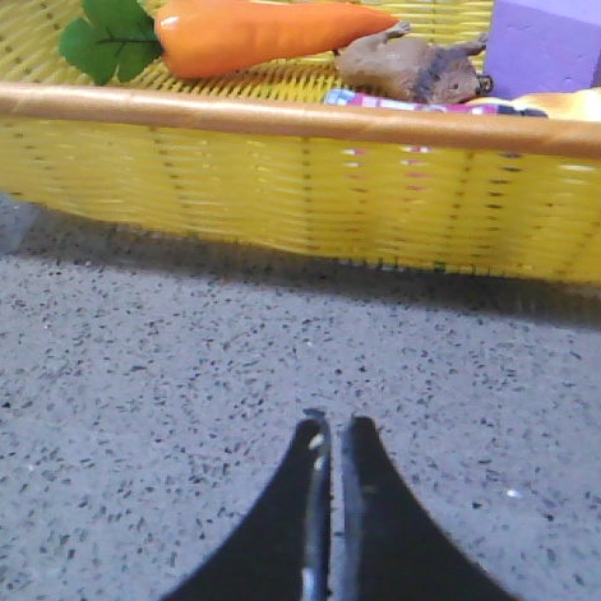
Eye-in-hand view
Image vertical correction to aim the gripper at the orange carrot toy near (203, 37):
Up.
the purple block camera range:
30.6 cm.
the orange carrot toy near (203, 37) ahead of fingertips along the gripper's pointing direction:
26.8 cm.
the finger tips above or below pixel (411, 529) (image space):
Above.
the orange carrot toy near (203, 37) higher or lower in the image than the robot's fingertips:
Higher.
